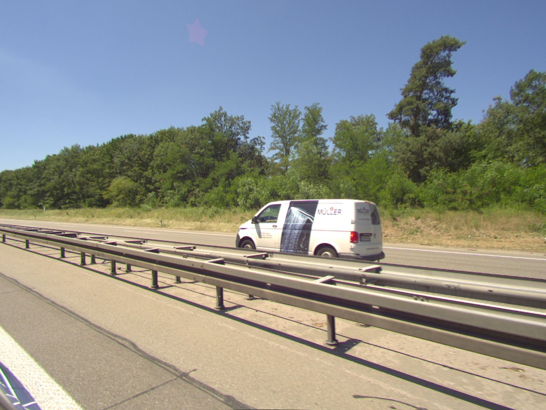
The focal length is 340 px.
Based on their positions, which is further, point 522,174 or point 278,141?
point 278,141

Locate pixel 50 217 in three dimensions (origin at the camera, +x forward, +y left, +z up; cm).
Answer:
(7479, 4910, -259)

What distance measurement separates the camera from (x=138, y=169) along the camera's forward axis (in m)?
74.2

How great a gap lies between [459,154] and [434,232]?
2959 centimetres

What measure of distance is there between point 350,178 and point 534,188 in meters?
16.1

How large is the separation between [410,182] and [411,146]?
4106 millimetres

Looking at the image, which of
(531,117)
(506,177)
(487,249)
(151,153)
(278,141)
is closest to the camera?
(487,249)

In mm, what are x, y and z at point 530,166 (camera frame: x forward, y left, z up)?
(28362, -21416, 3106)

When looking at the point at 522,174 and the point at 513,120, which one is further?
the point at 513,120

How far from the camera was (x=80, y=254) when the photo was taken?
11304 millimetres

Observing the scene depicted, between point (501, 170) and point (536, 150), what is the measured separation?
1053 cm

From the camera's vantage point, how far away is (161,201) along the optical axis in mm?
65286

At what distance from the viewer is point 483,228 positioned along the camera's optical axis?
681 centimetres

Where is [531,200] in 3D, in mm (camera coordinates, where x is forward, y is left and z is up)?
(21464, -16237, 277)

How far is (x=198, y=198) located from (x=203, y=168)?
7159 millimetres

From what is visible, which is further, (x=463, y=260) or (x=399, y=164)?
(x=399, y=164)

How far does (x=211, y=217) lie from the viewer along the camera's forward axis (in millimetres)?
39027

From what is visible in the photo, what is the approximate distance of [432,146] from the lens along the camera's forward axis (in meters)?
29.2

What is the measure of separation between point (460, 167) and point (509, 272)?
29524 millimetres

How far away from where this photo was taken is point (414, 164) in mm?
31232

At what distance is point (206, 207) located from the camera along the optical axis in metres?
47.1

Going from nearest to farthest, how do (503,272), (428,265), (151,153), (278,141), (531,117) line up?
(503,272) < (428,265) < (531,117) < (278,141) < (151,153)

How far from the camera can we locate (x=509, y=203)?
23528mm
